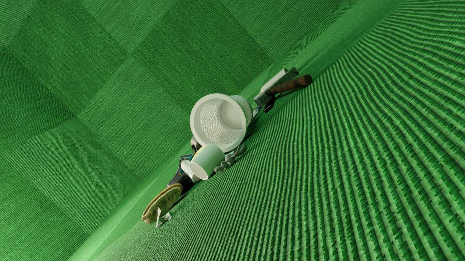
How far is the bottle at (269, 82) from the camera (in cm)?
144.0
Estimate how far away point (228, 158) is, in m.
0.91
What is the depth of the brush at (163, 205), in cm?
110.0
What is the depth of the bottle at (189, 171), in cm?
113.1
